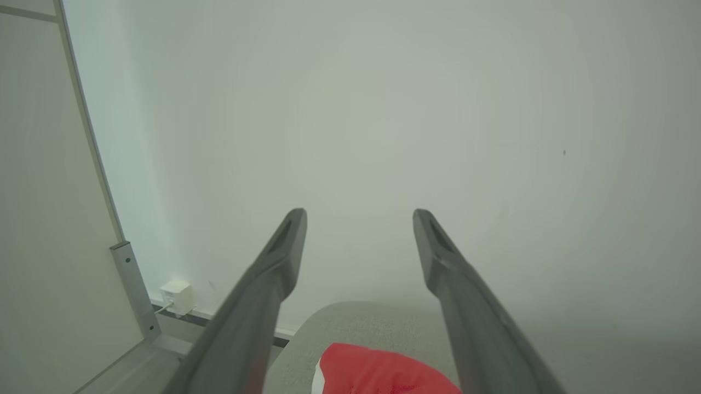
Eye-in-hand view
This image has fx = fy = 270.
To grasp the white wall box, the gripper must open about 9.6 cm.
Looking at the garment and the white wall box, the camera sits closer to the garment.
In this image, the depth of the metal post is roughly 75.8 cm.
